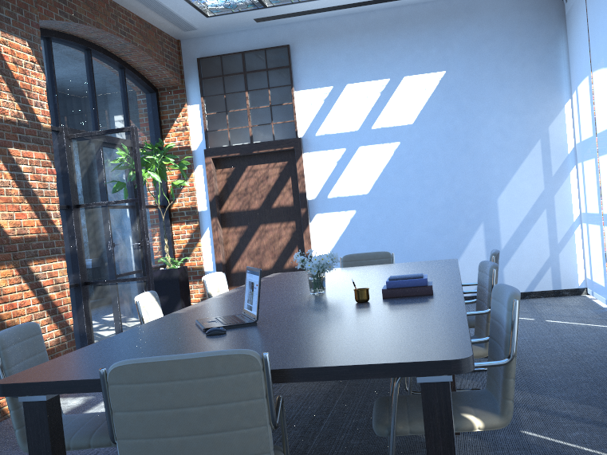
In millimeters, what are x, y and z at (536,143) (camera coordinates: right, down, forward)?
(3006, -1079, 9147)

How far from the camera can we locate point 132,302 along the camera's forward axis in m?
7.52

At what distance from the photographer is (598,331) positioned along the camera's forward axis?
260 inches

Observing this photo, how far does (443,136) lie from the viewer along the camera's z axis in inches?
369

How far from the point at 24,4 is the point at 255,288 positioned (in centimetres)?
413

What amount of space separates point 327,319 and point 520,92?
6.64m

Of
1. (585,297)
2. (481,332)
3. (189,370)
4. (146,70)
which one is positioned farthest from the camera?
(146,70)

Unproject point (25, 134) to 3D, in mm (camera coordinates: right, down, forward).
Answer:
(-2384, -798, 6096)

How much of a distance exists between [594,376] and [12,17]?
5486 millimetres

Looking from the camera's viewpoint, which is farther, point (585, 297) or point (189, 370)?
point (585, 297)

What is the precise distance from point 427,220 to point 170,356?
24.6 ft

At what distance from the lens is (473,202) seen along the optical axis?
9323mm

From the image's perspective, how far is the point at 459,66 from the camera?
9.31 m

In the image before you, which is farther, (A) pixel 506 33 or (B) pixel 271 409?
(A) pixel 506 33

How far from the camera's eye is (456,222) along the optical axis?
9.38 m

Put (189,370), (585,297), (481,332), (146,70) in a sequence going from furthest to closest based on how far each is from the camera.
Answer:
(146,70) → (585,297) → (481,332) → (189,370)

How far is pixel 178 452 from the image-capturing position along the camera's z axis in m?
2.29

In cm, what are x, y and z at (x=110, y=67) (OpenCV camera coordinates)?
(-241, -200, 890)

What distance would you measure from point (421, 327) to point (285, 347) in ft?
1.98

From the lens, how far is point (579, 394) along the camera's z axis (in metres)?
4.59

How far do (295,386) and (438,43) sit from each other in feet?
18.2

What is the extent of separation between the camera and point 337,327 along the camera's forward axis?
3245 mm
